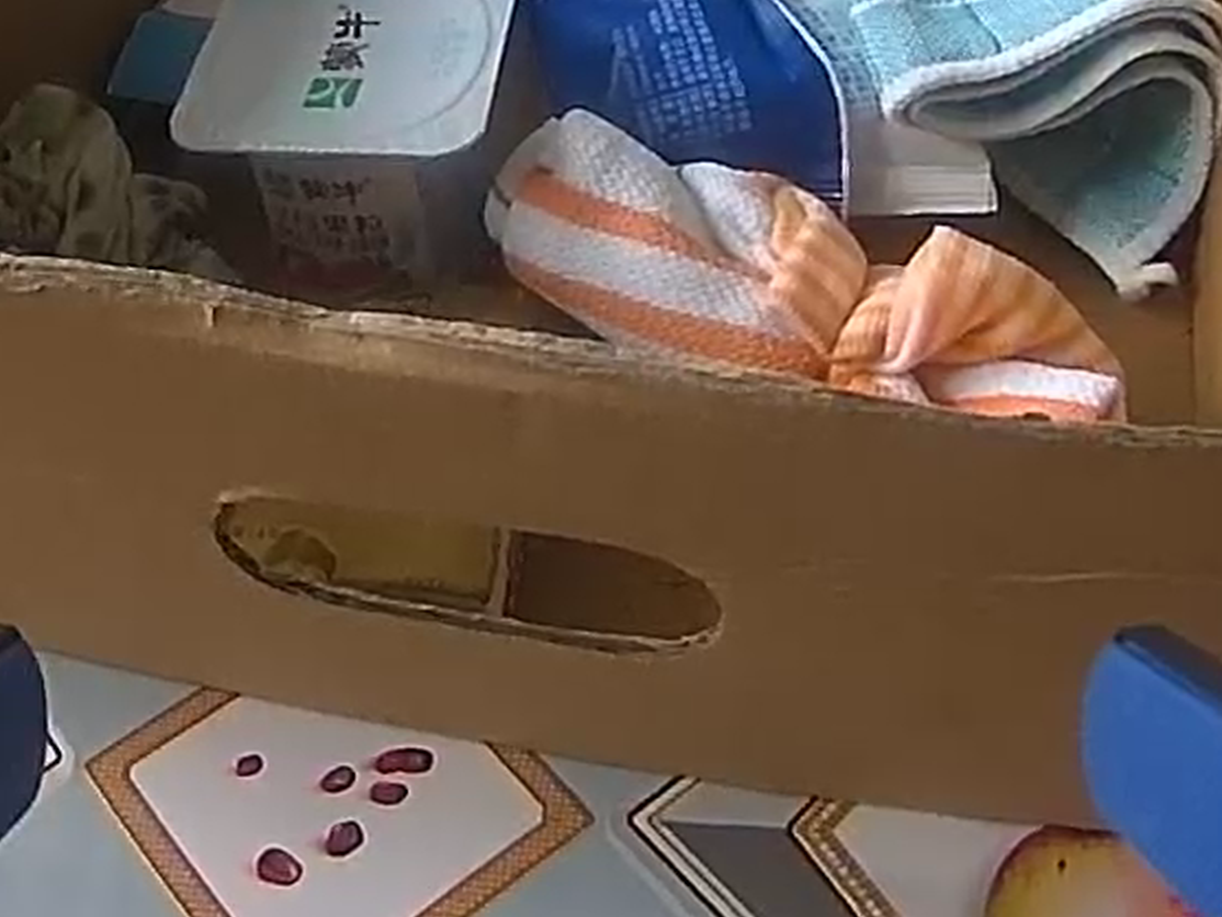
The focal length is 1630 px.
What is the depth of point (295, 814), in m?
0.273
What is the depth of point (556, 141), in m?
0.311
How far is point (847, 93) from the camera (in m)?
0.337
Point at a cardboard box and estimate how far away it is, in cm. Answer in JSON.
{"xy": [788, 589], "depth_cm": 22.3}
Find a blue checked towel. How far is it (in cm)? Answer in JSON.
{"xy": [1019, 5], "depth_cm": 33.4}
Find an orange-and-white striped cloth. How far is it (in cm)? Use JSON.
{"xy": [703, 262], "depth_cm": 30.0}
